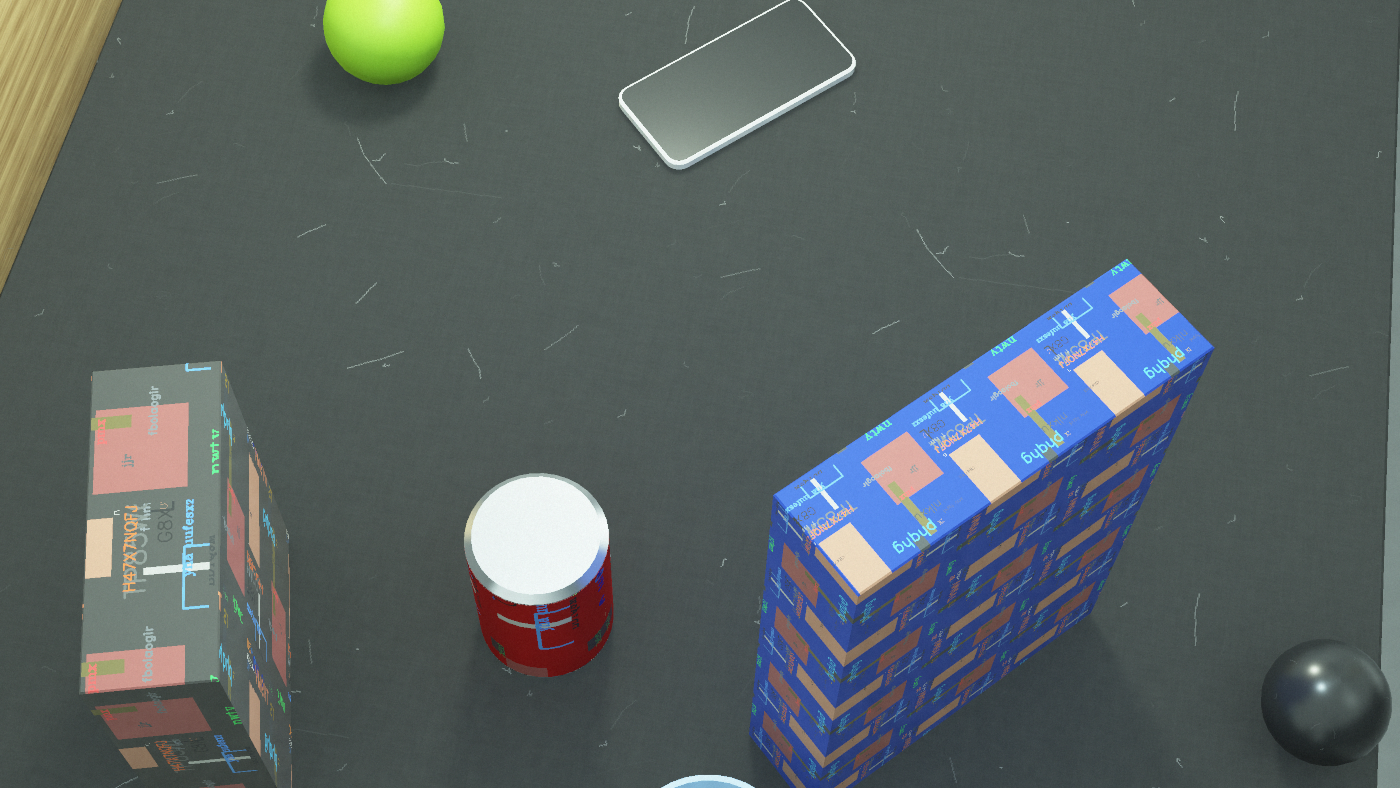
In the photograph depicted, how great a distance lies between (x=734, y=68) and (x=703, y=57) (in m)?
0.02

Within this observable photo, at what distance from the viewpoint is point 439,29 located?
1.28 meters

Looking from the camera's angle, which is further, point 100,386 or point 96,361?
point 96,361

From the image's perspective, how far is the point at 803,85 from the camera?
1.31 metres

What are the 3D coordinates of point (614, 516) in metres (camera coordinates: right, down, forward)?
(-0.049, 0.070, 1.171)

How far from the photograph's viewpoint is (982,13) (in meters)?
1.35

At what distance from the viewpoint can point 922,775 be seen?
1.10 meters

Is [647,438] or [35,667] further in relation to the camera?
[647,438]

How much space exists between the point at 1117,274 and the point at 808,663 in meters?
0.22

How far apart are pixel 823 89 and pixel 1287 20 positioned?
31.4cm

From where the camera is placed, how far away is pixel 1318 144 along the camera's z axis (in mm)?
1303

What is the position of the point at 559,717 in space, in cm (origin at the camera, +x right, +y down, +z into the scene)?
(-7.6, 17.6, 111.3)

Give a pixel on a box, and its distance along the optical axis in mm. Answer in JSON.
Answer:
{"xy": [964, 530], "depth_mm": 853}

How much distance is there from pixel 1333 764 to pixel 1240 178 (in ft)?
1.29

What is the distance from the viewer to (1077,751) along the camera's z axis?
3.634 feet

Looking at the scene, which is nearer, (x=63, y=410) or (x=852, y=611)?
(x=852, y=611)

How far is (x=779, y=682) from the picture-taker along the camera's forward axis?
39.32 inches

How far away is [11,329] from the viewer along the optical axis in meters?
1.23
